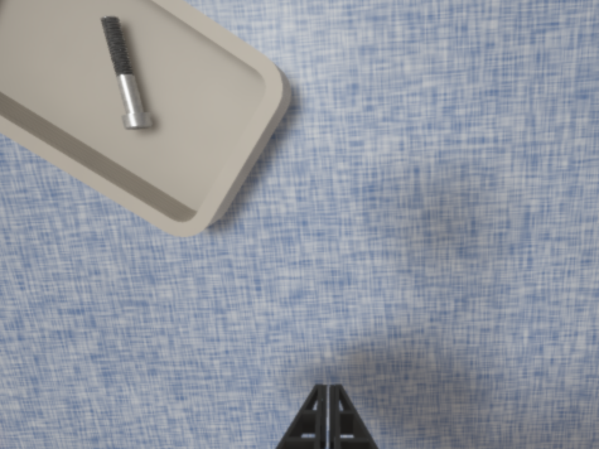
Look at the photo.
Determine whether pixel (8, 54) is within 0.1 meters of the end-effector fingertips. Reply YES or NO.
NO
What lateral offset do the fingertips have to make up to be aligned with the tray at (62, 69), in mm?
127 millimeters to the left
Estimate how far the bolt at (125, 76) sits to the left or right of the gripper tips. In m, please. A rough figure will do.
0.09 meters to the left
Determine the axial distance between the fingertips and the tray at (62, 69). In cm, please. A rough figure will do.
Approximately 5 centimeters
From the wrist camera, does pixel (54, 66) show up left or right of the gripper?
Left
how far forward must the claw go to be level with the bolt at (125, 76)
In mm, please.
Approximately 42 millimeters
